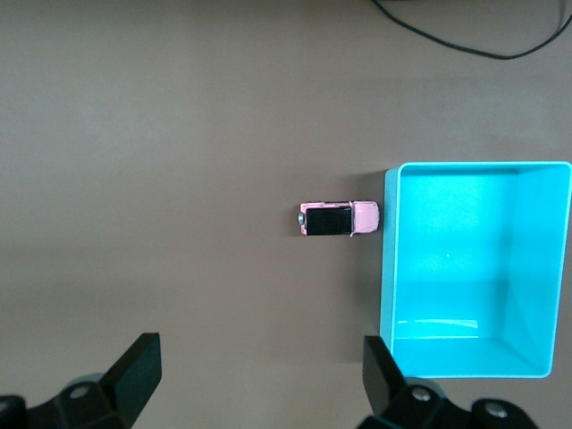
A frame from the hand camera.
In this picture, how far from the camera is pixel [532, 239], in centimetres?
54.3 centimetres
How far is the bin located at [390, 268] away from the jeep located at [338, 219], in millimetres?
107 millimetres
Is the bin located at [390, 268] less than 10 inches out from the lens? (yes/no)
no
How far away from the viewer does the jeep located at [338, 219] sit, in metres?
0.535 metres
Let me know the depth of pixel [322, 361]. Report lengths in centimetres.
62.3 centimetres
